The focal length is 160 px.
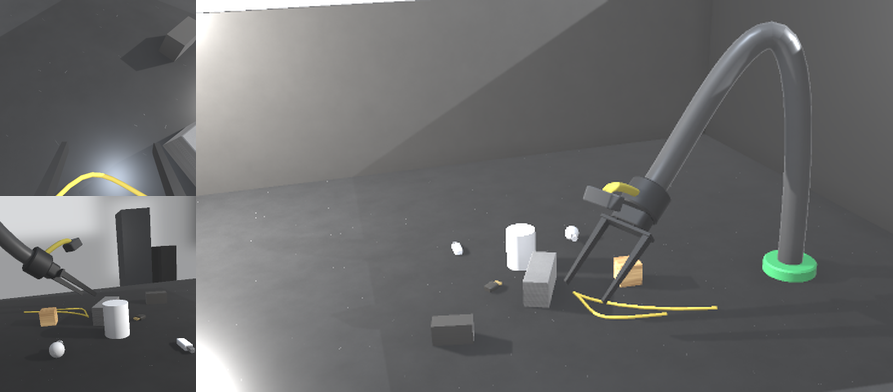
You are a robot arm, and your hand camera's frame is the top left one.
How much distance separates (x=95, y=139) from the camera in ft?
0.60

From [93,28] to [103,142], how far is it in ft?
0.63

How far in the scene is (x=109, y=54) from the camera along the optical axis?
24.3 cm

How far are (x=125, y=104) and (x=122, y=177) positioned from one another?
8.5cm

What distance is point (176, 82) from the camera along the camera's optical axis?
0.22 m

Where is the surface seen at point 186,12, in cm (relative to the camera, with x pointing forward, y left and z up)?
(29.8, -17.4, 16.8)

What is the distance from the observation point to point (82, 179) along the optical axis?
0.525 feet

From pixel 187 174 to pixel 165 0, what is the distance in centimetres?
32.3

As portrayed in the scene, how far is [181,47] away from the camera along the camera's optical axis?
215mm

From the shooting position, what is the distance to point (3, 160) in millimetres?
172

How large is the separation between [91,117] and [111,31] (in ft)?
0.52

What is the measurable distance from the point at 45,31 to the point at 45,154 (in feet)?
0.65

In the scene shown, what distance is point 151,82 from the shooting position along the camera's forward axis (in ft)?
0.72

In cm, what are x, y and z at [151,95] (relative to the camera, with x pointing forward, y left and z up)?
(21.1, -7.4, 0.4)

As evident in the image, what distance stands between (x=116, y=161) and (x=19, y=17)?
0.924 feet

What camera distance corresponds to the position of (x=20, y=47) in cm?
24.6

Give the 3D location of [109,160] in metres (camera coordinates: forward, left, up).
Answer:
(0.172, -0.013, -0.069)

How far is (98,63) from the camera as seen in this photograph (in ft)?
0.77
